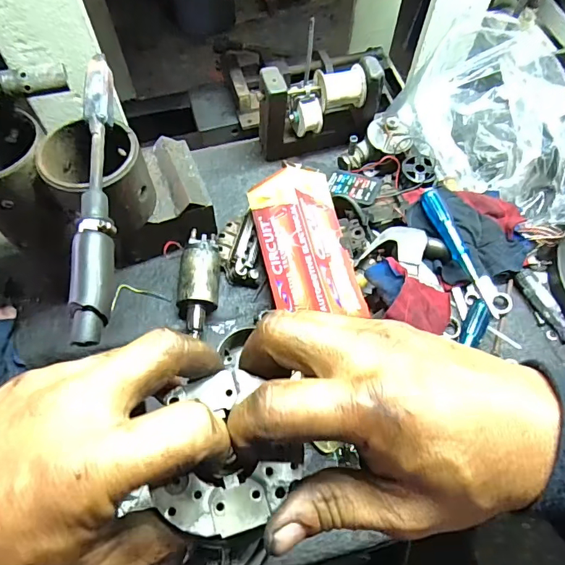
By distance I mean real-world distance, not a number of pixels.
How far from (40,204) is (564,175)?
618 millimetres

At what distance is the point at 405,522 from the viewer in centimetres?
17.9

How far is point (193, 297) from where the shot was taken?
540 mm

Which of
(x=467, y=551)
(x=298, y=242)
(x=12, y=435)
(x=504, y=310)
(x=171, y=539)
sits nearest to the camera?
(x=12, y=435)

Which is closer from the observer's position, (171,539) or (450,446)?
(450,446)

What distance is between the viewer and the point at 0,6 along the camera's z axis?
22.16 inches

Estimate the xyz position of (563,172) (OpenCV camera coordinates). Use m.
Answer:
(0.364, -0.142, 0.582)

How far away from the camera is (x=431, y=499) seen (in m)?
0.175

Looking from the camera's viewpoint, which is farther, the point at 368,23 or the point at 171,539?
the point at 368,23

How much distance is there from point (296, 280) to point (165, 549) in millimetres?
359

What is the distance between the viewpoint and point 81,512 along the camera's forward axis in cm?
15.0

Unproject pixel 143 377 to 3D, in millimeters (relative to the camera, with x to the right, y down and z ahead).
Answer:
(-57, 39, 184)

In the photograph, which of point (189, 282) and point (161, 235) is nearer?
point (189, 282)

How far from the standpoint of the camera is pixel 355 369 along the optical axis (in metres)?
0.183

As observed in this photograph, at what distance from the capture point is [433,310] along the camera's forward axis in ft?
1.848

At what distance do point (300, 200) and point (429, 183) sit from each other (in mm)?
214

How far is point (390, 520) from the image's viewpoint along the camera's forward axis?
0.593 feet

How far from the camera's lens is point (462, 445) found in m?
0.169

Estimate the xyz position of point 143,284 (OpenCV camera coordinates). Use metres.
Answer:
(-0.185, 0.003, 0.598)

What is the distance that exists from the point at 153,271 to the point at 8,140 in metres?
0.228

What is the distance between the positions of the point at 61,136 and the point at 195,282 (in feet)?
0.689

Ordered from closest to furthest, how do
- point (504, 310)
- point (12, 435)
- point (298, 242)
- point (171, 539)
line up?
1. point (12, 435)
2. point (171, 539)
3. point (298, 242)
4. point (504, 310)

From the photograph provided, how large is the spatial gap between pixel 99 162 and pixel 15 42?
364 millimetres
